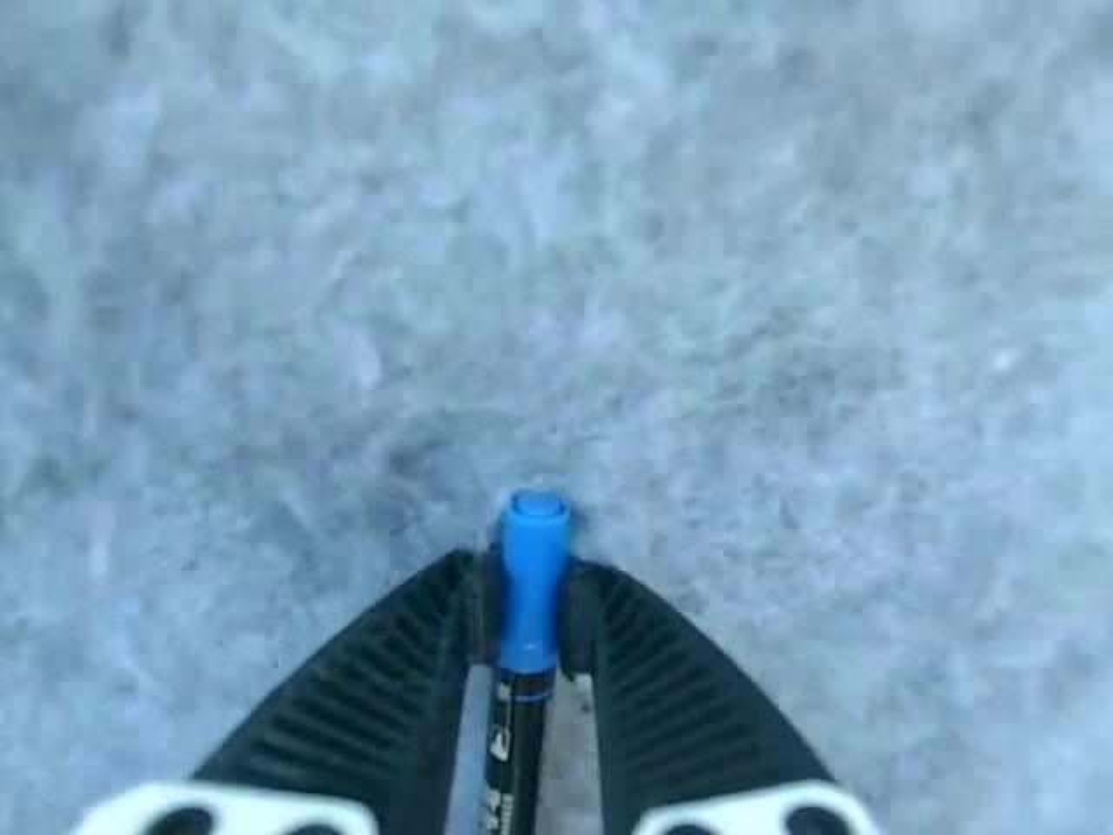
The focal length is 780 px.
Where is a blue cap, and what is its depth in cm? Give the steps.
Pixel: (534, 538)
Edges: (533, 491), (533, 672)
Apparent size = 672 − 491 = 181 px
True size ≈ 2.7 cm
Distance from the camera = focal length × true size ÷ apparent size = 780 × 2.7 ÷ 181 = 11.6 cm
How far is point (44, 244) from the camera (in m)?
0.11
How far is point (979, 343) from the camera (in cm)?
10.8
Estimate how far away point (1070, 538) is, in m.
0.12
